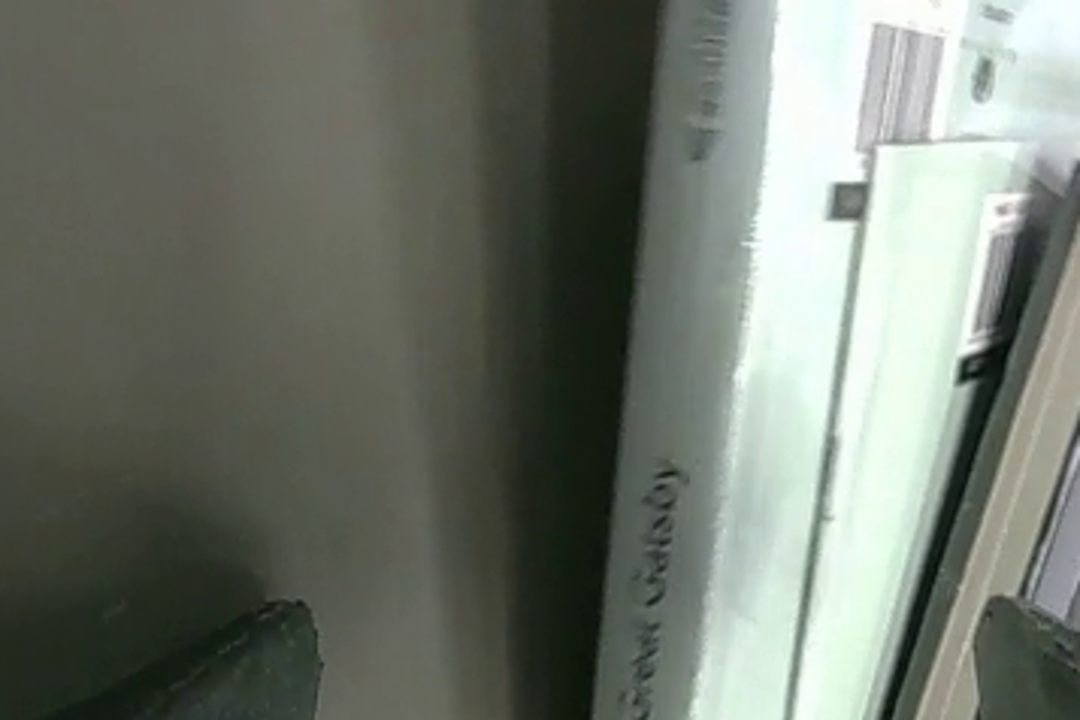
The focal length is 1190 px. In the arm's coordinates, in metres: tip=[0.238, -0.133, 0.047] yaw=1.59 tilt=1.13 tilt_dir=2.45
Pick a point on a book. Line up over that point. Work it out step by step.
Book: at (863, 4)
Where the gripper would land: (434, 588)
Error right in the image ≈ 0.028 m
Error up in the image ≈ 0.078 m
Image right, in the arm's axes = (cos(yaw), sin(yaw)) = (cos(1.59), sin(1.59)) = (-0.019, 1.000)
Image up, in the arm's axes = (-sin(yaw), cos(yaw)) = (-1.000, -0.019)
Move = error right × image right + error up × image up = 0.028 × (-0.019, 1.000) + 0.078 × (-1.000, -0.019) = (-0.079, 0.027) m
Target = tip + move = (0.238, -0.133) + (-0.079, 0.027) = (0.159, -0.106) m
Distance to move = √((-0.079)² + 0.027²) = 0.083 m
Lined up already (within 0.02 m)? 0.083 ≥ 0.02, so no
